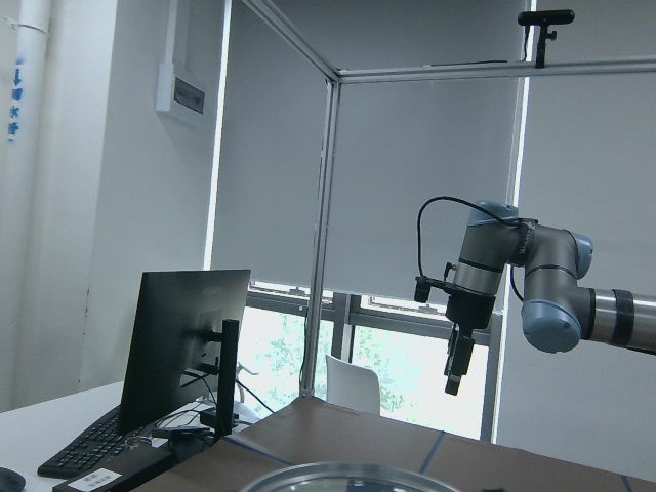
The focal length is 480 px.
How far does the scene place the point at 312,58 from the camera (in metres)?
1.334

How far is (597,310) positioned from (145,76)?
1713 mm

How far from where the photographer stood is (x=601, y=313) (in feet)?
2.033

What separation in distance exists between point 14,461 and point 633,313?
1.073 metres

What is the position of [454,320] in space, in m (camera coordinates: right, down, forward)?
(0.199, 0.114, 0.750)

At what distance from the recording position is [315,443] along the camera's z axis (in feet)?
3.361

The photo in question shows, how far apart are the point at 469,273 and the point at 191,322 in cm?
58.3

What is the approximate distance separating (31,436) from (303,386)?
2.392 ft

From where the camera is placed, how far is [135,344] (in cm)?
85.3

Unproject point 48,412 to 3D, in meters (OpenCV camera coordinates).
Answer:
(-0.654, 0.386, 1.110)

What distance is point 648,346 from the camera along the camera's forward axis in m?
0.606

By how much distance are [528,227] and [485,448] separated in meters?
0.610

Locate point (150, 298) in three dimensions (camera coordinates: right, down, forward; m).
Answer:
(-0.327, 0.093, 0.876)

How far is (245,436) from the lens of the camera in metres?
1.005

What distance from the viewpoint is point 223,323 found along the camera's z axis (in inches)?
40.55

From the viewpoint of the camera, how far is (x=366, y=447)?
1.034 metres

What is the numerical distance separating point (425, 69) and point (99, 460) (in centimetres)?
128.6

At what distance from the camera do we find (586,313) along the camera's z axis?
62.3 cm
